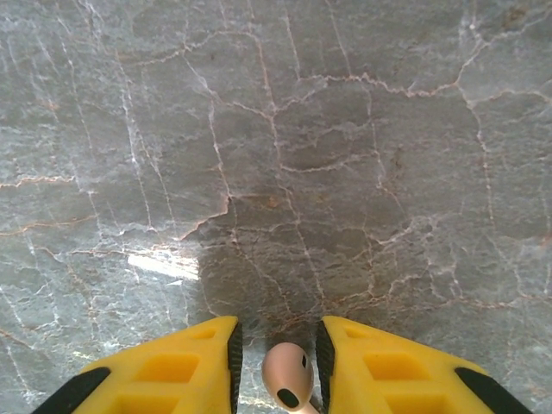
<question>Depth to the single pale pink earbud at (289, 376), please. [cm]</question>
<answer>8.6cm or so.</answer>
<question>what is distance of the spot at (435, 258) to the camera
[cm]</question>
<answer>Roughly 8.3cm from the viewpoint.</answer>
<question>Under 10cm from the camera, the spot at (505, 120)? Reply YES or NO.</question>
<answer>YES</answer>
<question>what depth is the spot at (429, 234) at
[cm]</question>
<answer>Roughly 8.1cm from the viewpoint.</answer>
<question>the depth at the spot at (286, 285) (cm)?</question>
<answer>It's about 8.9cm away.</answer>
<question>Estimate depth: the spot at (119, 217). [cm]</question>
<answer>8.9cm, roughly.</answer>
<question>From where this photo was taken, how far away is the spot at (132, 128) (cm)?</question>
<answer>8.2cm from the camera.</answer>
